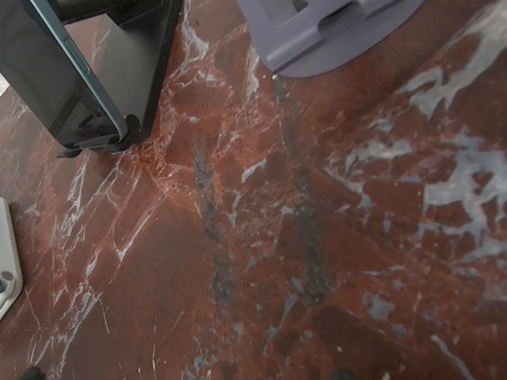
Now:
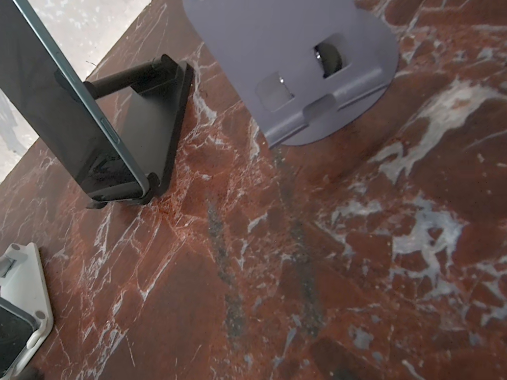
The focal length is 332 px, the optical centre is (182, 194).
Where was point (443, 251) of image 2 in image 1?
[492, 201]
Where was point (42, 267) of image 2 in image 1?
[12, 224]
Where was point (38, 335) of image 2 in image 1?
[5, 297]
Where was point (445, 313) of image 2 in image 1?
[492, 279]
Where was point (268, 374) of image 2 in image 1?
[261, 347]
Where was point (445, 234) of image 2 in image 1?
[496, 180]
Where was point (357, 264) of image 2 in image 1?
[377, 219]
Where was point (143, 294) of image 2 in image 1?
[119, 253]
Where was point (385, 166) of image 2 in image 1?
[418, 97]
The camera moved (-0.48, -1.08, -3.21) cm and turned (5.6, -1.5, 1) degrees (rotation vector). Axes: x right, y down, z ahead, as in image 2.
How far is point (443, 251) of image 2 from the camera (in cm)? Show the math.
Same point in image 1: (492, 201)
Lens distortion: small
With the camera's turn undone = (492, 201) rotated by (-5.6, 1.5, -1) degrees = (511, 229)
Disparity in x = 511 − 443 = 68 px
Pixels from centre = 511 − 182 = 329 px
Depth = (focal length × move right − pixels from centre × move ahead) / disparity = (332 × (-0.48) − 329 × (-3.21)) / 68 = (-159.36 − (-1056.09)) / 68 = 896.73 / 68 = 13.2 cm
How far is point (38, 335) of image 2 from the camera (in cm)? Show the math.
Same point in image 1: (5, 297)
Lens distortion: small, but non-square pixels can throw off triangulation
Depth by eye ≈ 26.3 cm
